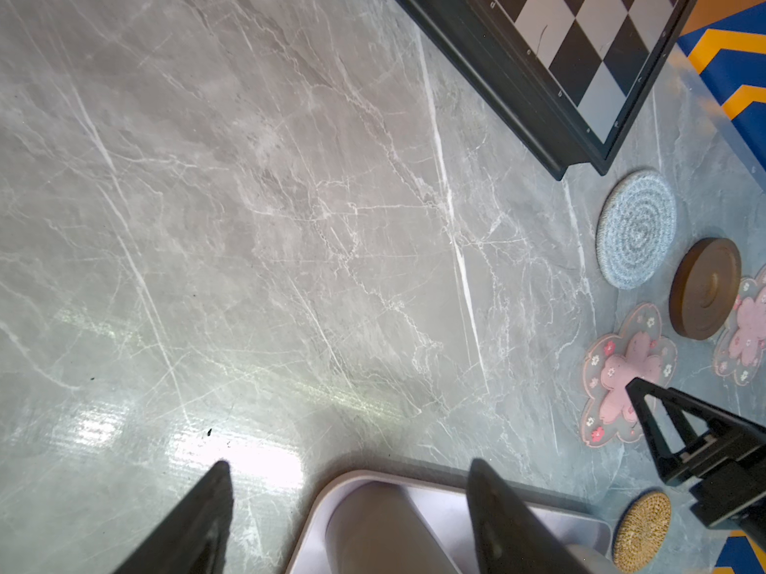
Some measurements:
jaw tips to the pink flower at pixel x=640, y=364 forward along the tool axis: 22.9 cm
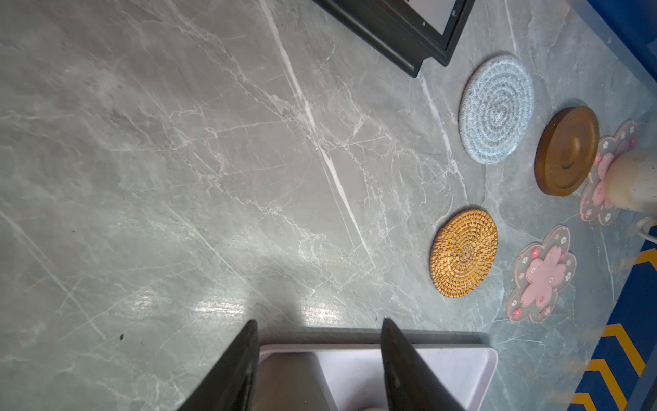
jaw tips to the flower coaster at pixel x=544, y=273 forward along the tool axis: 20.7 cm
